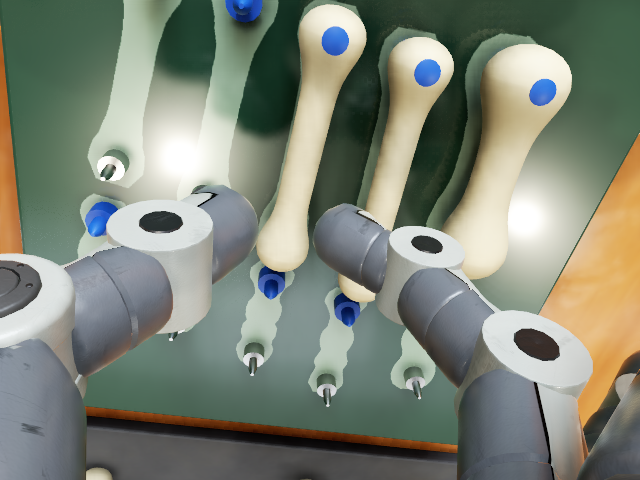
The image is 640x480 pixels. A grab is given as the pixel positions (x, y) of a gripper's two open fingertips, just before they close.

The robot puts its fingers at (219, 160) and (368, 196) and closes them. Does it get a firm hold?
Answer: Yes

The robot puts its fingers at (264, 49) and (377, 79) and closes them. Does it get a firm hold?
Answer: Yes

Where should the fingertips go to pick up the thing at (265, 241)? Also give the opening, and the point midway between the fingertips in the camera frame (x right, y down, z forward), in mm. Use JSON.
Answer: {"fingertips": [[258, 129], [349, 148]], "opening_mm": 35, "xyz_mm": [-6, -38, 191]}

